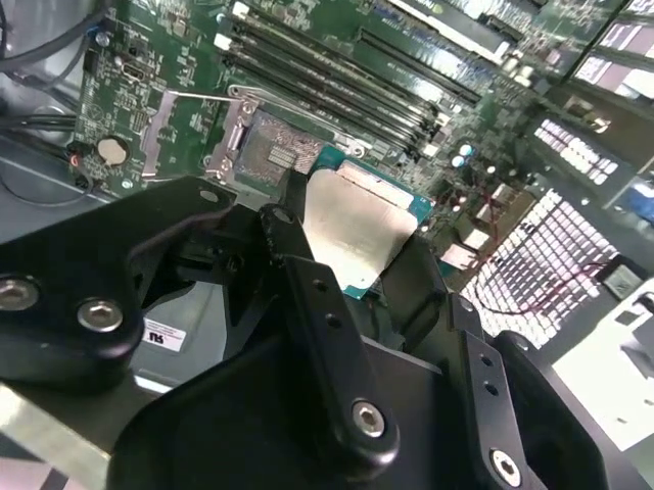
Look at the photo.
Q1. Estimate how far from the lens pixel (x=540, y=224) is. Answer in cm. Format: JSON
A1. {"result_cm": 25.9}

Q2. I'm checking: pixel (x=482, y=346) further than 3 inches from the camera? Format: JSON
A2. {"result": true}

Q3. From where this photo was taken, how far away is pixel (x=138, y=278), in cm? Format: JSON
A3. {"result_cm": 8.5}

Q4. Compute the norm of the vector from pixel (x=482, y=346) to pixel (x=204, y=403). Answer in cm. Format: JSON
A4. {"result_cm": 7.0}

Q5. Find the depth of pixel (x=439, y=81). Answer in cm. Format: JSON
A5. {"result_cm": 26.3}

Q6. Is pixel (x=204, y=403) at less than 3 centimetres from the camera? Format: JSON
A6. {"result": false}

